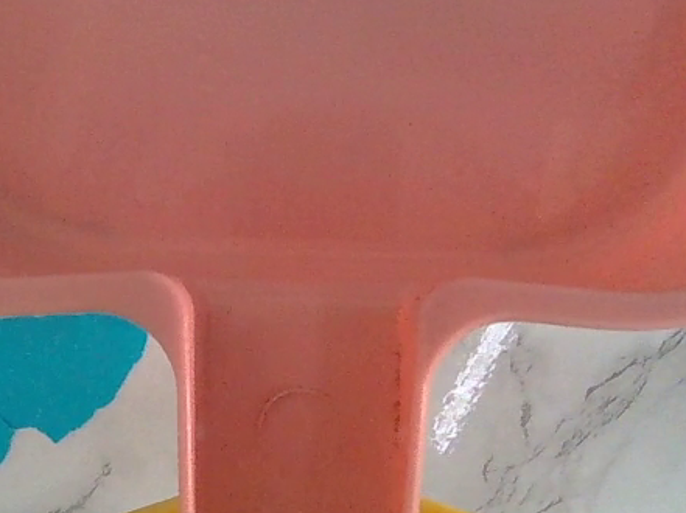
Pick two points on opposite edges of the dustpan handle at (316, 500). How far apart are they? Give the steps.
Real size: about 2.4 cm
Endpoints: (182, 500), (417, 500)
Size in pixels = 417 - 182 = 235 px
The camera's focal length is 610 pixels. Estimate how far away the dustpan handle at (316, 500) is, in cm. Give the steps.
Distance from the camera = focal length * real size / size in pixels = 610 * 2.4 / 235 = 6.2 cm
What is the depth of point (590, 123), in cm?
9.3
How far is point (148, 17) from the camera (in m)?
0.091
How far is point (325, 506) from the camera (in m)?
0.061
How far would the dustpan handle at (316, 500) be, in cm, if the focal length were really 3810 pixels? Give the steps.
Distance from the camera = focal length * real size / size in pixels = 3810 * 2.4 / 235 = 38.9 cm
